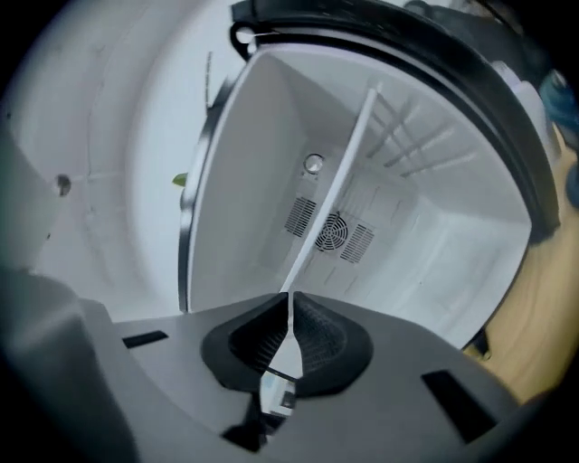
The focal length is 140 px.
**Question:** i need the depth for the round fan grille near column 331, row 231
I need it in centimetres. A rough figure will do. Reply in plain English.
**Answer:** Approximately 30 centimeters.

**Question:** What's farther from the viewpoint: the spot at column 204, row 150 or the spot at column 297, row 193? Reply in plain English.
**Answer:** The spot at column 297, row 193 sits farther back.

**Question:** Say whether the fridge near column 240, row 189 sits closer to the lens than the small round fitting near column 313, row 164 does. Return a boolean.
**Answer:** true

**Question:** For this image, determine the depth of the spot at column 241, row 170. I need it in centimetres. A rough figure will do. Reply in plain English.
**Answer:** The spot at column 241, row 170 sits about 15 centimeters away.

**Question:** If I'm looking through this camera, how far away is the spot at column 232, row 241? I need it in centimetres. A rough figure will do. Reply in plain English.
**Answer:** The camera is 20 centimeters from the spot at column 232, row 241.

